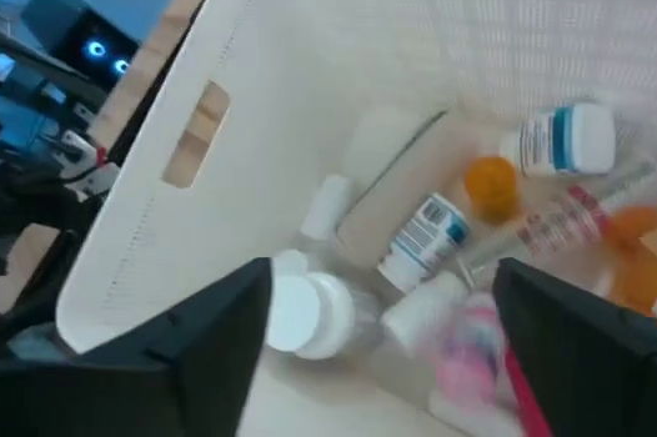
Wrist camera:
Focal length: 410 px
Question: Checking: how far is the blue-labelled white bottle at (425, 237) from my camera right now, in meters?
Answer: 0.34 meters

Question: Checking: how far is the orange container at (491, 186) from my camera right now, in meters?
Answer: 0.33 meters

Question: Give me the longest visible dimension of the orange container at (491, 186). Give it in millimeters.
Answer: 58 millimeters

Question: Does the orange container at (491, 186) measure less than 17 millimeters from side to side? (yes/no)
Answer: no

